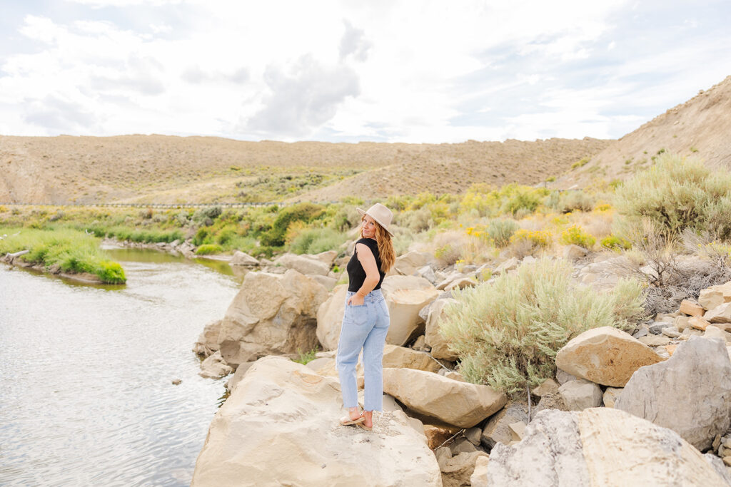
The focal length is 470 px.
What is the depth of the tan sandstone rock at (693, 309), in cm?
478.1
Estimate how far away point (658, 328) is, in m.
4.742
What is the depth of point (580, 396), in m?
3.904
